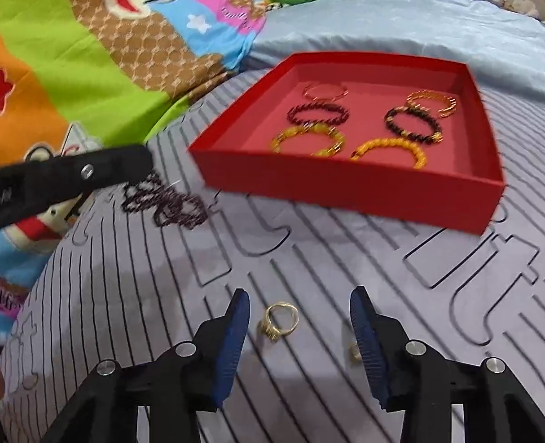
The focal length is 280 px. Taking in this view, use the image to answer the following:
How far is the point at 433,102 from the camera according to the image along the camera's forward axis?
27.1 centimetres

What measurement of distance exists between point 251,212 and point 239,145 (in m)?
0.098

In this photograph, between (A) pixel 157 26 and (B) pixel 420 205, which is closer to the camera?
(B) pixel 420 205

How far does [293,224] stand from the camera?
209 mm

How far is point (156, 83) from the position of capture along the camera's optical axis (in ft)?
1.422

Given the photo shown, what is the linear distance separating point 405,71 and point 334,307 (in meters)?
0.309

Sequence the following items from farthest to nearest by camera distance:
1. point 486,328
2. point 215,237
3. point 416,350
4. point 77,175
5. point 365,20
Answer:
point 365,20, point 215,237, point 486,328, point 77,175, point 416,350

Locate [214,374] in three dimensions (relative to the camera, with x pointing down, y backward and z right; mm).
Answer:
(45, -72, -18)

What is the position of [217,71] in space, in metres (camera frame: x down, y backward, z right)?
(-0.295, -0.488, -0.115)

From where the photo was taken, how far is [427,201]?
0.156m

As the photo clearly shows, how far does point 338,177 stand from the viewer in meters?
0.177

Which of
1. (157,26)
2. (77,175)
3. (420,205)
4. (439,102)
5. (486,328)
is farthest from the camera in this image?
(157,26)

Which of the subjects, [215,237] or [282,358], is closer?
[282,358]

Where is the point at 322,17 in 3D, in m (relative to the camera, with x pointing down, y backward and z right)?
(-0.511, -0.550, 0.109)

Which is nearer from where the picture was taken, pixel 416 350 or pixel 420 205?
pixel 416 350

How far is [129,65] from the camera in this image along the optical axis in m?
0.407

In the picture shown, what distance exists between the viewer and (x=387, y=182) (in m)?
0.161

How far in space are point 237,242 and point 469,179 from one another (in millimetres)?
167

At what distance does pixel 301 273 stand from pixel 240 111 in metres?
0.186

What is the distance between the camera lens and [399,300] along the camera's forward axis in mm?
151

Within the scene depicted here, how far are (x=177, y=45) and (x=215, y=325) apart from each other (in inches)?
22.04

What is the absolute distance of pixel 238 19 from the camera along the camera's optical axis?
55.0 centimetres

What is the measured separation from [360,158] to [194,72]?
1.206 feet
